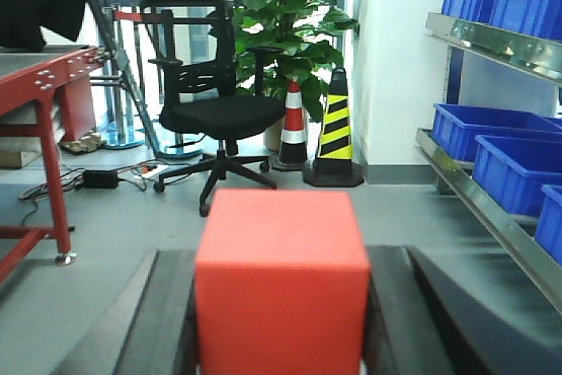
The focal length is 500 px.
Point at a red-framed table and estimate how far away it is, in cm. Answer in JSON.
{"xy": [11, 92], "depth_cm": 156.0}
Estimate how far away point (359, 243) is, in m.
0.10
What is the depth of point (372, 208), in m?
2.39
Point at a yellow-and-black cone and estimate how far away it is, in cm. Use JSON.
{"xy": [334, 131], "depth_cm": 260.2}
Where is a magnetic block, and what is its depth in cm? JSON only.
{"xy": [282, 292], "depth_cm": 8.8}
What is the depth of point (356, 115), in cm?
292.2
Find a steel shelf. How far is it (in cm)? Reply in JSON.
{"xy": [488, 211], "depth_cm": 163.9}
